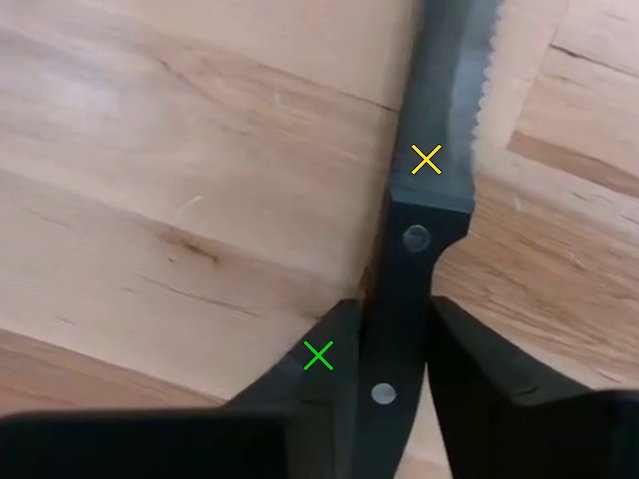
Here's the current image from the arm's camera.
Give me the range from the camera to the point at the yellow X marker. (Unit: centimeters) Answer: 8.1 cm.
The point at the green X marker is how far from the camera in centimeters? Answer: 7.3 cm.
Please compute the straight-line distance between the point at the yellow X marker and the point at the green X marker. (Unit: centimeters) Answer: 4.1 cm.
